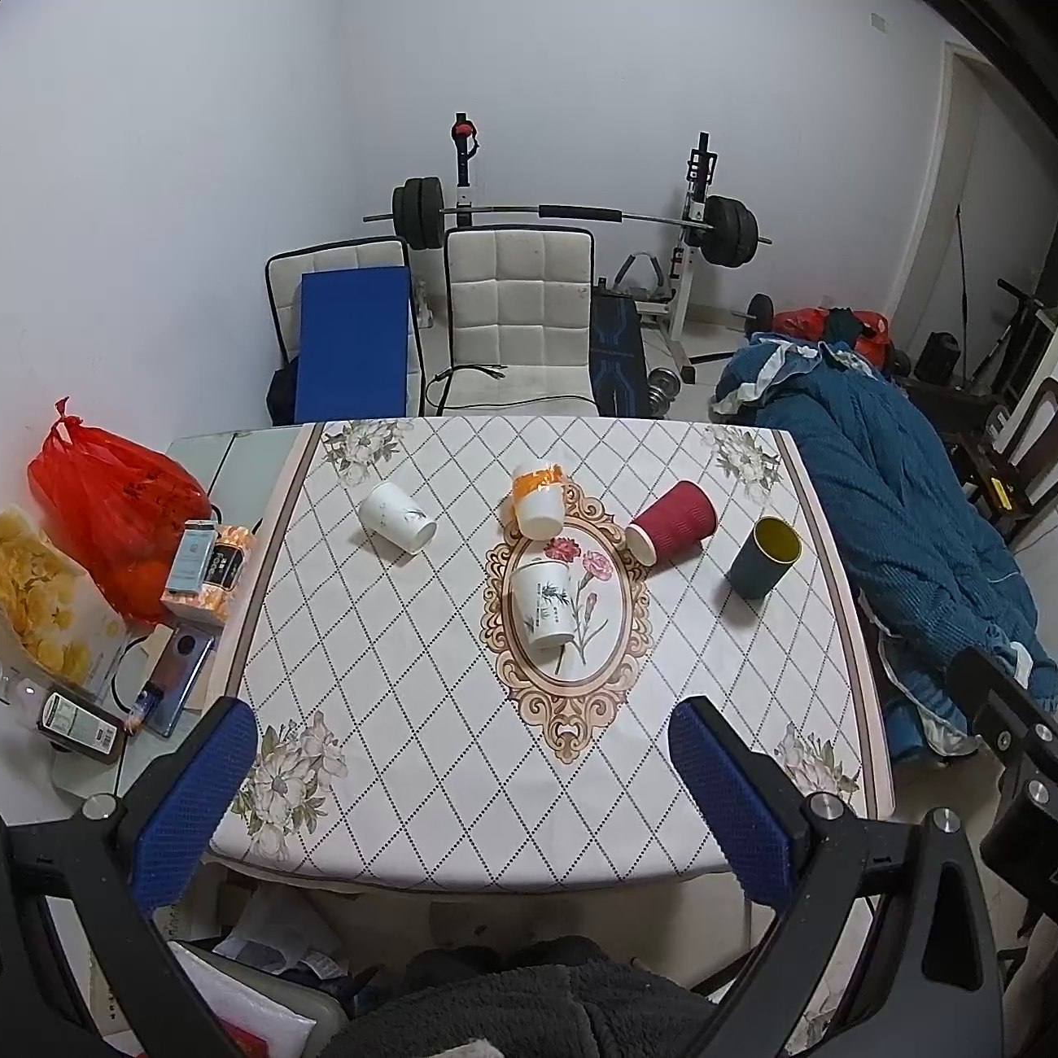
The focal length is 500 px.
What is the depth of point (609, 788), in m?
0.502
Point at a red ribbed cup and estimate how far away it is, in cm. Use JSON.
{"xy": [682, 519], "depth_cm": 61.2}
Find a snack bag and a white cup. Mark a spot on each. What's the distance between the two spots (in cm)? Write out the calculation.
Snack bag: at (31, 589), depth ~ 45.6 cm
White cup: at (387, 512), depth ~ 66.4 cm
Offset across the image ~ 45.6 cm
Depth offset = 66.4 - 45.6 = 20.8 cm
Straight-line distance = sqrt(offset across the image**2 + depth offset**2) = sqrt(45.6**2 + 20.8**2) = 50.1 cm
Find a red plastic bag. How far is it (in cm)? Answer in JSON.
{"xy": [116, 501], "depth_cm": 58.4}
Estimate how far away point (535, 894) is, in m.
0.456
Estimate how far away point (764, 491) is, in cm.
71.9
